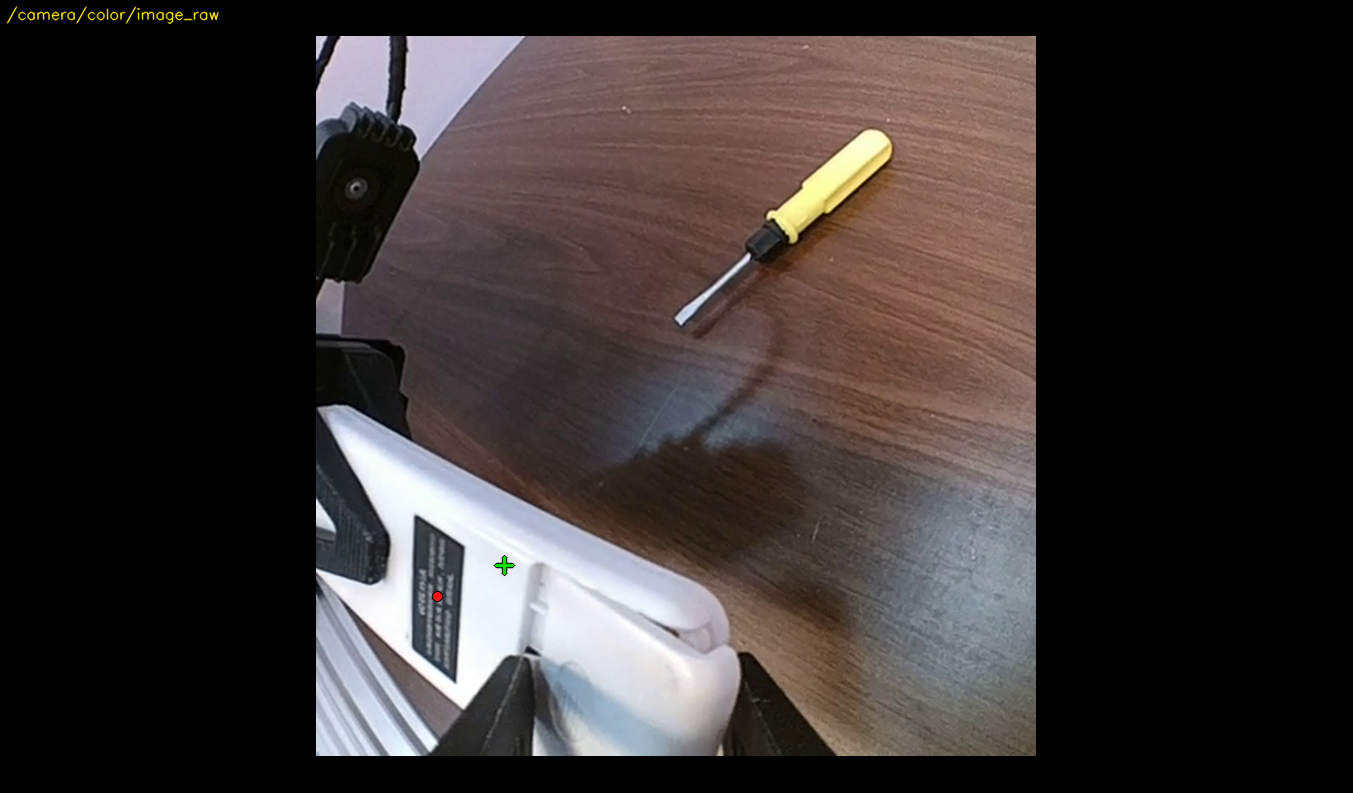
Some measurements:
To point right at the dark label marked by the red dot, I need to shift 4.0 centimetres left and 0.8 centimetres up.
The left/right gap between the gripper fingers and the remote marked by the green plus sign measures 2.2 centimetres left.
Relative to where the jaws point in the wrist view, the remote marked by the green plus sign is 2.3 centimetres up.
